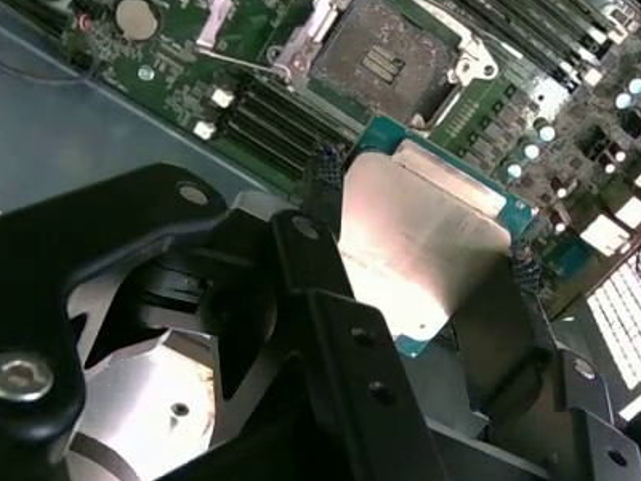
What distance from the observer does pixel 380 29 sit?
322 mm

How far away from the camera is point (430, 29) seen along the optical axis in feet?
1.05

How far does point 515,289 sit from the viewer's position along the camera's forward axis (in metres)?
0.14

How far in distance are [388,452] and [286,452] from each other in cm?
1.3

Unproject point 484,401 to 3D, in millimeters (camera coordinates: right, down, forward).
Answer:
(34, 33, 127)

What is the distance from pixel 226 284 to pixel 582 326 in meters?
0.28

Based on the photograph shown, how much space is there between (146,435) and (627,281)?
1.064 ft

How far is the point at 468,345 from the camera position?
5.70 inches

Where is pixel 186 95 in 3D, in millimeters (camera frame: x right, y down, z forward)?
(-70, -77, 349)

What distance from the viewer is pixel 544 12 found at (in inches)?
12.21

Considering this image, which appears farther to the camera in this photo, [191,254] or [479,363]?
[479,363]

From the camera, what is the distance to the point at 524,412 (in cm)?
11.2

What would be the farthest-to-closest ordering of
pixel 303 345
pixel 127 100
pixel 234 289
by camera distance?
pixel 127 100 > pixel 234 289 > pixel 303 345

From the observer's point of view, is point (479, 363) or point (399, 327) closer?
point (479, 363)

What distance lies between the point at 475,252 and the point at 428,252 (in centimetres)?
1.1

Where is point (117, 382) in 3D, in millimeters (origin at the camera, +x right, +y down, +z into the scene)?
(-128, 91, 408)

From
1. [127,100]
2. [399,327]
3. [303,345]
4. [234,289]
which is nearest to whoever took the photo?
[303,345]

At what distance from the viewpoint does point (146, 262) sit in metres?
0.10

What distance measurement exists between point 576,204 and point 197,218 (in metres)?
0.30

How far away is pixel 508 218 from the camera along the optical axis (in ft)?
0.47

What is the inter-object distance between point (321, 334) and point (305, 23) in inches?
10.16

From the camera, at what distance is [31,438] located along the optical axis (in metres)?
0.06

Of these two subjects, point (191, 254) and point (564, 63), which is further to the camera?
point (564, 63)
